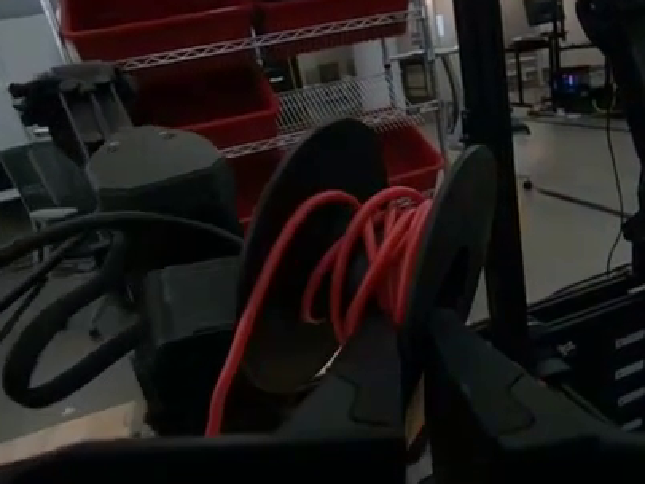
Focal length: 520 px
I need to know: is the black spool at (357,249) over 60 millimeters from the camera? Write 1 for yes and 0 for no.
1
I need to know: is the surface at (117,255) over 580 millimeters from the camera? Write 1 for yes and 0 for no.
0
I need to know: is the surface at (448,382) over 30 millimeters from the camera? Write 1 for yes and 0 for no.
1
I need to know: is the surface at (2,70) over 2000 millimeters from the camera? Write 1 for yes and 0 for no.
1
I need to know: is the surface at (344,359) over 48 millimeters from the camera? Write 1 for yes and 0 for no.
1
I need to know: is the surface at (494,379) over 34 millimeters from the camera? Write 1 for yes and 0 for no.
1
